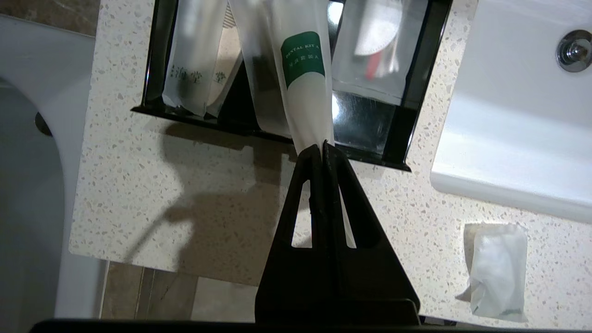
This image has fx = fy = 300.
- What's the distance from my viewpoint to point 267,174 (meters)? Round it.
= 0.28
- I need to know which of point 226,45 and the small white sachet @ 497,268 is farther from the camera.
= small white sachet @ 497,268
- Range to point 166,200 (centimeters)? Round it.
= 28
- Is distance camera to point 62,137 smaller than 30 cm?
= no
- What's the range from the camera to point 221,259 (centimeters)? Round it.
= 29
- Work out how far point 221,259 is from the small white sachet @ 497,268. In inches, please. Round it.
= 10
